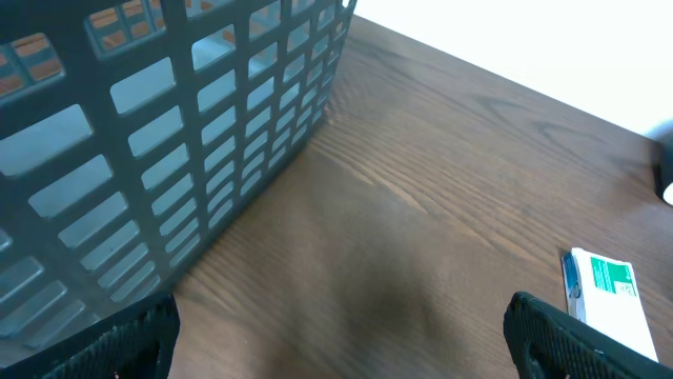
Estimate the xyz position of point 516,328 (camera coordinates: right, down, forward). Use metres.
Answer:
(0.047, 0.037, 0.090)

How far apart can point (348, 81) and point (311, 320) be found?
0.323 m

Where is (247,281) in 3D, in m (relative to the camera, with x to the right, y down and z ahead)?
(-0.074, 0.073, 0.273)

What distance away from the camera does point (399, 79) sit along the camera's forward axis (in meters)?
0.489

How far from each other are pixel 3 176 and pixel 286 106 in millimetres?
173

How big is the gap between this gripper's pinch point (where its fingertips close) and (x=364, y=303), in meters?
0.193

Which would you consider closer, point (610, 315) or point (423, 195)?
point (610, 315)

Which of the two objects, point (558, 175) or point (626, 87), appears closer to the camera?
point (558, 175)

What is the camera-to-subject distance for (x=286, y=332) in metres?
0.255

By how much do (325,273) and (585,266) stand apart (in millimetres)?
236

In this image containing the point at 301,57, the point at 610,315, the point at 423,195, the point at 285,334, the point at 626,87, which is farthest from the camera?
the point at 626,87

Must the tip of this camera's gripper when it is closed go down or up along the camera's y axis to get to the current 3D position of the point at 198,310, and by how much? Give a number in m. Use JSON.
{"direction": "down", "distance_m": 0.056}

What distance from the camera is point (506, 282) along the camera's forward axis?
31.2 cm

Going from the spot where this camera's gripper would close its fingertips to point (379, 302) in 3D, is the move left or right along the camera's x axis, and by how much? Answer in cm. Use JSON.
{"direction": "right", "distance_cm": 3.3}

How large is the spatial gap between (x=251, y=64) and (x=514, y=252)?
0.969ft

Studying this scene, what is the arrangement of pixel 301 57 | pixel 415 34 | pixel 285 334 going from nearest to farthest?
pixel 301 57, pixel 285 334, pixel 415 34

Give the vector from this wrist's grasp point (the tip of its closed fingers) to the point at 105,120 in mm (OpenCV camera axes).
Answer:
(-78, -57, 18)

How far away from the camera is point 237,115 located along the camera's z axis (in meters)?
0.188

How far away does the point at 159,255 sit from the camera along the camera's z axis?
0.653 feet

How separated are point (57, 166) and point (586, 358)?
148 millimetres

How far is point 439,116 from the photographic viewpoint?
451 mm

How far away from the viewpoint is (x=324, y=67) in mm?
278

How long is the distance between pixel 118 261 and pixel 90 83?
0.312 ft

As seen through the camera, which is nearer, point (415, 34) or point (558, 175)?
point (558, 175)

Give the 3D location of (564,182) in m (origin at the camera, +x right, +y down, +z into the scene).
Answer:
(0.273, -0.009, 0.411)

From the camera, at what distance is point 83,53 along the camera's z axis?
0.095m

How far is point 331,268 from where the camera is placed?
29.2 centimetres
